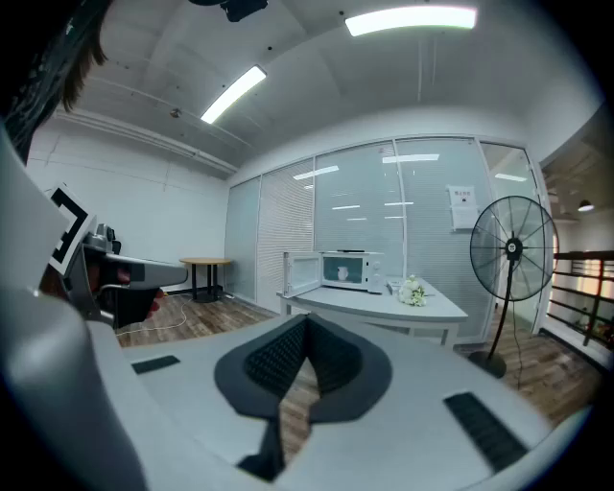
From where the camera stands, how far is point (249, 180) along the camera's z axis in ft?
8.584

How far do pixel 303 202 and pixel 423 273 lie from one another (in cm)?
167.6

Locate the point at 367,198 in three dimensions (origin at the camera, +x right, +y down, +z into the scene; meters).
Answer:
(0.689, -0.525, 1.536)

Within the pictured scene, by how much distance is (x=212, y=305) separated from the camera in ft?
6.783

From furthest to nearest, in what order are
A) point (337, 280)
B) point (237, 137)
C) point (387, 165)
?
point (237, 137), point (387, 165), point (337, 280)

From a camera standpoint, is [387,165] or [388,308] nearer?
[388,308]

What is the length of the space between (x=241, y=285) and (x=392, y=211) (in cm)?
272.5

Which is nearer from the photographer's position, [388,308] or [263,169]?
[388,308]

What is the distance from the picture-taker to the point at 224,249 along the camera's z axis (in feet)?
9.669

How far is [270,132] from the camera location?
244.2 centimetres

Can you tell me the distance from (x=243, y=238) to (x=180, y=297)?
65.29 inches

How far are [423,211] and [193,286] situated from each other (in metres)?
3.555

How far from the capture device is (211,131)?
2161 millimetres

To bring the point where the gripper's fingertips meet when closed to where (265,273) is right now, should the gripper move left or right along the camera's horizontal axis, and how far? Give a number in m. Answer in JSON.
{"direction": "left", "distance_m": 0.672}

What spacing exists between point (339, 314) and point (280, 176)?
7.211 feet

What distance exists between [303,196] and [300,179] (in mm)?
274

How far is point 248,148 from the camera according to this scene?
274.7 centimetres

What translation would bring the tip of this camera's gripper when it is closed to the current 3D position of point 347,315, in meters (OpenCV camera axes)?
(0.198, 0.286, 0.521)

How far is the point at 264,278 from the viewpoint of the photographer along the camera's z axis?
2275 mm

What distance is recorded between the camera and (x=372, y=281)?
0.829m

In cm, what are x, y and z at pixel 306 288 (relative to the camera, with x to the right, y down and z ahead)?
(-0.4, 26.7, 85.5)

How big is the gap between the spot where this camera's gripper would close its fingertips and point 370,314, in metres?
0.613

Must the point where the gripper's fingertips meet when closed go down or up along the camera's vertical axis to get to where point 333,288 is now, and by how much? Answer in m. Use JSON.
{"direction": "down", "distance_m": 0.255}

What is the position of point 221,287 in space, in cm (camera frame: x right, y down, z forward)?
(-194.8, 97.7, 293.1)

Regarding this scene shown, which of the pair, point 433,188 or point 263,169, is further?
point 263,169

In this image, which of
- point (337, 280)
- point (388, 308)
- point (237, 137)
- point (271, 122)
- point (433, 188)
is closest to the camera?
point (388, 308)

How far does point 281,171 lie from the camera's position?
87.10 inches
